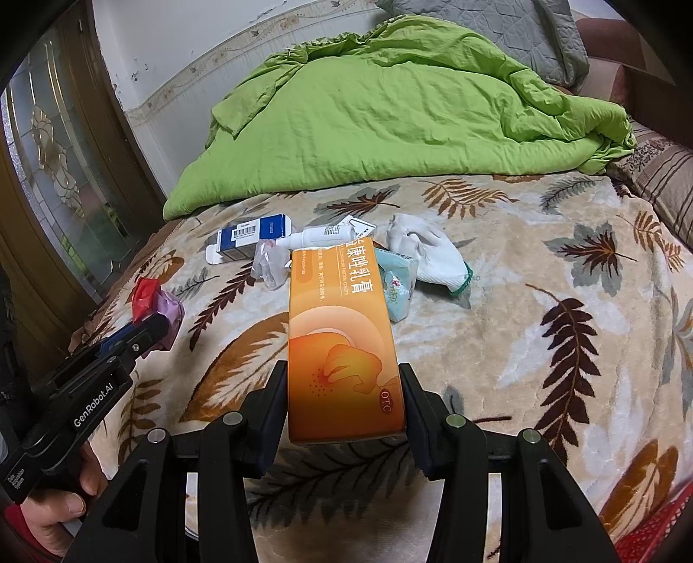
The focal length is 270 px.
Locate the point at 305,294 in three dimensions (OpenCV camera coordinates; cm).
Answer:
(-1.8, -0.2, 12.9)

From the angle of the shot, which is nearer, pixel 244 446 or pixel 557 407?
pixel 244 446

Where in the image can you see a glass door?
(56,173)

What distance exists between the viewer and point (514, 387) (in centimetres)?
15.2

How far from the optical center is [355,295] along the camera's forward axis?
0.406 feet

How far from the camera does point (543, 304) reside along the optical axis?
19.1 cm

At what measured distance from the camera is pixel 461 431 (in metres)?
0.069

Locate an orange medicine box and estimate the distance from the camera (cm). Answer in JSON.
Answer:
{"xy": [341, 338], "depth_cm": 11.3}

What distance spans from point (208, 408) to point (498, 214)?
383 mm

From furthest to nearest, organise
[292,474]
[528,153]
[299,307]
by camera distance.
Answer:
[528,153] > [292,474] > [299,307]

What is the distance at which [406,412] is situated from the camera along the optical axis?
9.3 cm

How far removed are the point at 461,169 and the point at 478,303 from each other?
32.2 centimetres

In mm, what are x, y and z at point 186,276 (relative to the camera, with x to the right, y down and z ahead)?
(-268, -39, 403)

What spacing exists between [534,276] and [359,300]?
0.209 metres

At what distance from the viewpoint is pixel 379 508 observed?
12.6 centimetres

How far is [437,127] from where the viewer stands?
442 millimetres

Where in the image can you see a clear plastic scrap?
[269, 264]

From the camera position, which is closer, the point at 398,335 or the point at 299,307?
the point at 299,307

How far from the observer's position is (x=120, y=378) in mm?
100

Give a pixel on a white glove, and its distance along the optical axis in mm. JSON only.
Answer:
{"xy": [428, 256], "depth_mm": 235}

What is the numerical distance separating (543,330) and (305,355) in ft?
0.637
